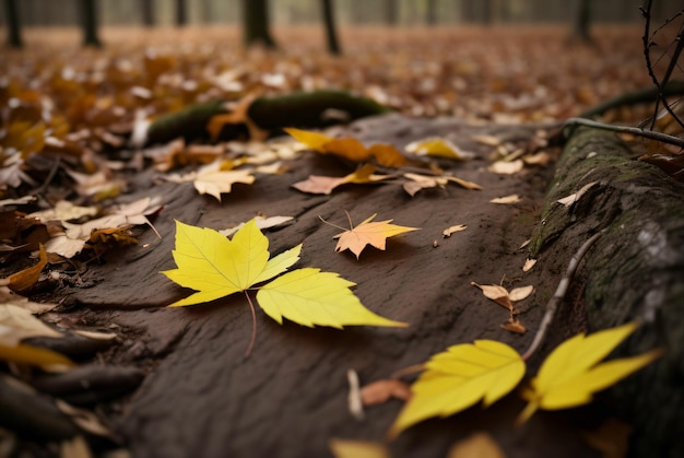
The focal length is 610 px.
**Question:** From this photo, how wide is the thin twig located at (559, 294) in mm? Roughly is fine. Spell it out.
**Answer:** seven millimetres

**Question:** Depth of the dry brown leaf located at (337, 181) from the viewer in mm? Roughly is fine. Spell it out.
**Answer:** six hundred sixty-one millimetres

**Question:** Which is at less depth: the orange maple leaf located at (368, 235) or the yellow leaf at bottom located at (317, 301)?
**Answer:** the yellow leaf at bottom

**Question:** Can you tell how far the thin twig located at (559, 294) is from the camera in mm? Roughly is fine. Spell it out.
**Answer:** four hundred forty-eight millimetres

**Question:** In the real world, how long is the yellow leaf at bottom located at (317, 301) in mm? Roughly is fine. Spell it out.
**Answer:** one hundred ten millimetres

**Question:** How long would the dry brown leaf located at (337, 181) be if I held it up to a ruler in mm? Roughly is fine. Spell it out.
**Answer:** one hundred six millimetres

